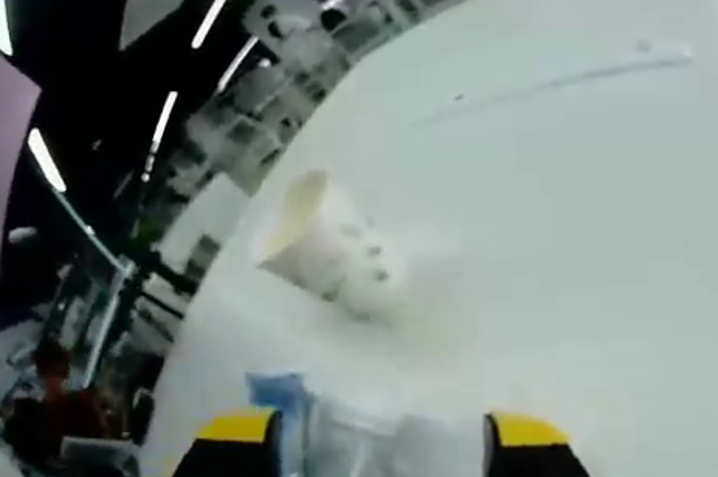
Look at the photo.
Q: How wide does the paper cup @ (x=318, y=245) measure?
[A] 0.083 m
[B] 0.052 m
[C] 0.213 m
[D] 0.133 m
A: [B] 0.052 m
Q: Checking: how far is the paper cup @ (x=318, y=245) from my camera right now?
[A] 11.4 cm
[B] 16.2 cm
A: [B] 16.2 cm
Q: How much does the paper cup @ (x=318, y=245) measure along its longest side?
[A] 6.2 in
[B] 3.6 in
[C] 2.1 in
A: [B] 3.6 in
